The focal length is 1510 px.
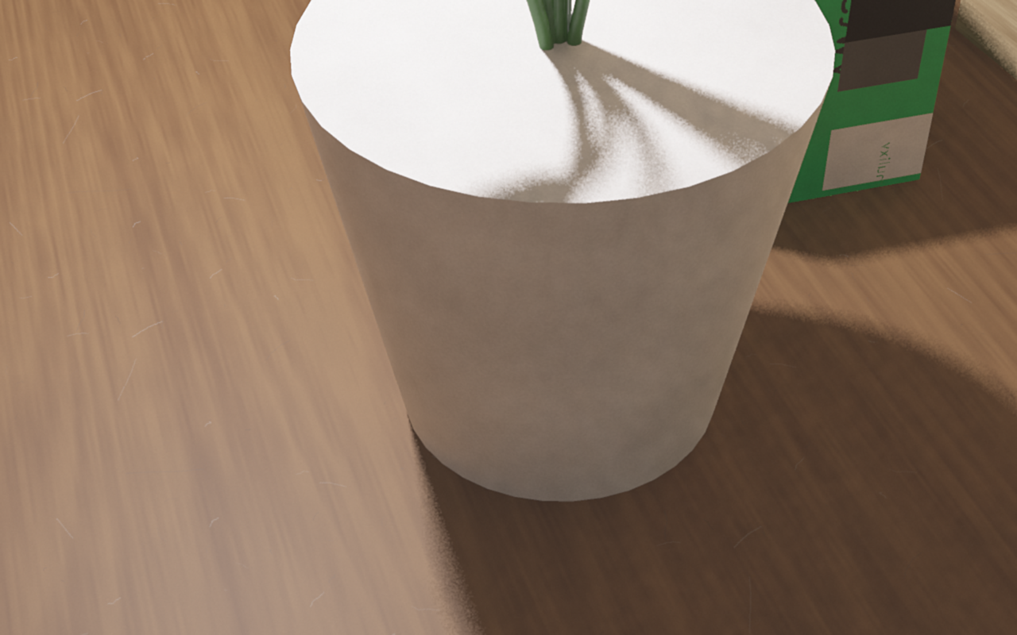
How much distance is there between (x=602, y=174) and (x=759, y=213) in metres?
0.05

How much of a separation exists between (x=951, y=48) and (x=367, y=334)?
0.943ft

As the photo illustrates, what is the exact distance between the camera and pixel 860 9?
0.50 m

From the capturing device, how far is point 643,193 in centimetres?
35.0

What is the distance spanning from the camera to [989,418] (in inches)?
18.55

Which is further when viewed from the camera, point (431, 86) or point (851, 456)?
point (851, 456)

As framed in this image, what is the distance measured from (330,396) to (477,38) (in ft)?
0.46

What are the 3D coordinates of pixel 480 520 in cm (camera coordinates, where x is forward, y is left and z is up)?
(44.5, 0.8, -6.0)

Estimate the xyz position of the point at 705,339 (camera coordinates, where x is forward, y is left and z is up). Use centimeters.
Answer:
(41.0, -5.3, -0.6)

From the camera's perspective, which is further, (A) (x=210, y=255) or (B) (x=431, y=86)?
(A) (x=210, y=255)

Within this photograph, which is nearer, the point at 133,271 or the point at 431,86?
the point at 431,86

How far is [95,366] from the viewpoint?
49.7 cm

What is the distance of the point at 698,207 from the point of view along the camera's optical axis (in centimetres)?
36.0

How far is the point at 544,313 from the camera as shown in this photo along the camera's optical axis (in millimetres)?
380

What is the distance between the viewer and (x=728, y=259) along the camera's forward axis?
386 millimetres

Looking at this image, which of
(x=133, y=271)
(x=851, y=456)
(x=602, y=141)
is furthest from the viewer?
(x=133, y=271)

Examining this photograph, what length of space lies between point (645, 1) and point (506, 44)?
1.70 inches

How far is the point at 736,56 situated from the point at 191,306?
0.719ft

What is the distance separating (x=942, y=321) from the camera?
505mm

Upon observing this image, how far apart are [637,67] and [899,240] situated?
0.608 feet

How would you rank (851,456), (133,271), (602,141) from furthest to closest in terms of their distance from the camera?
(133,271)
(851,456)
(602,141)

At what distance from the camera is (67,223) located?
0.55 meters

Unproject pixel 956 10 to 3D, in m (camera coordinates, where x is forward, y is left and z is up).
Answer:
(0.651, -0.193, 0.132)
